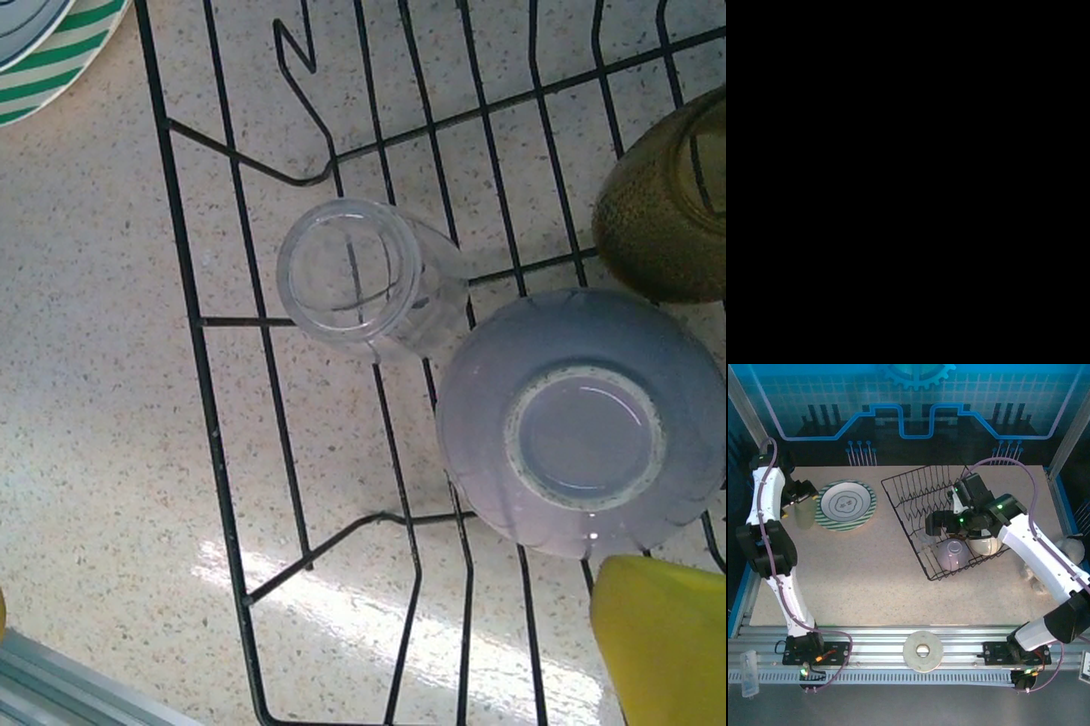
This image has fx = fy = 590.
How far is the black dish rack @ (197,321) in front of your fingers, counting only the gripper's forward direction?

5.9 inches

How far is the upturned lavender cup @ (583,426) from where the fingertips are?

5.9 inches

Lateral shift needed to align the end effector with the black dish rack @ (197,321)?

1.5 inches to the left

